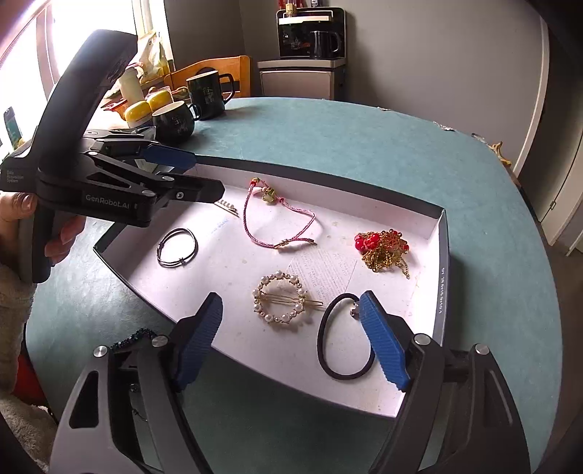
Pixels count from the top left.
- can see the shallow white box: yes
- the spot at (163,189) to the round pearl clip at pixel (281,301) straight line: 113 millimeters
